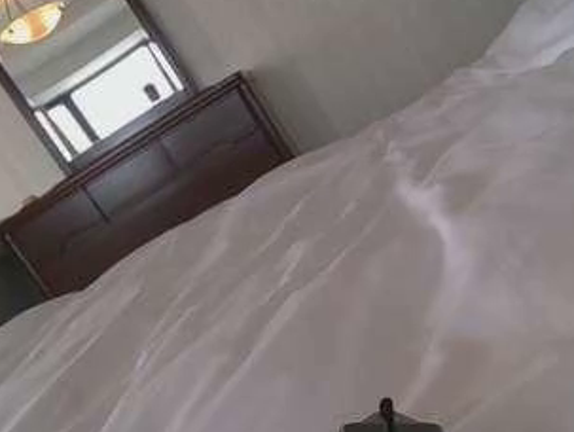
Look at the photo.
1. Which has more distance from the camera: the spot at x=137, y=213 or the spot at x=258, y=379?
spot at x=137, y=213
2. Which has more distance from the camera: the spot at x=332, y=222 or the spot at x=192, y=165?
spot at x=192, y=165
3. Which has more distance from the camera: the spot at x=463, y=177 or the spot at x=398, y=306?
spot at x=463, y=177
4. What is the direct line distance between the spot at x=398, y=306 and the spot at x=192, y=165? Use millimetres. Just the number.
2535
